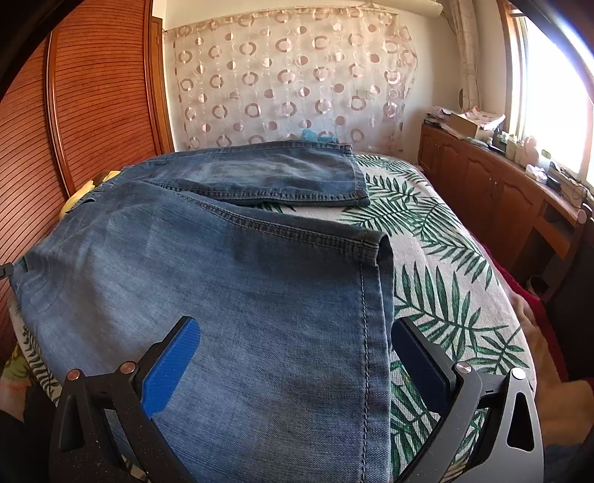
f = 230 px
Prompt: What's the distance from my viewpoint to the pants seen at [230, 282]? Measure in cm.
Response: About 14 cm.

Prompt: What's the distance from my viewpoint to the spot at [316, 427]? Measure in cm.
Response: About 7 cm.

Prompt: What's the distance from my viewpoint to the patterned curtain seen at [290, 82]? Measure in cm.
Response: About 150 cm.

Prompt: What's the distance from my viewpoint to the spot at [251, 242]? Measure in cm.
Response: About 16 cm.

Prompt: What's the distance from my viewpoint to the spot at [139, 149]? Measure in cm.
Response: About 94 cm.

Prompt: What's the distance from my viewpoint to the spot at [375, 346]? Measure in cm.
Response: About 10 cm.

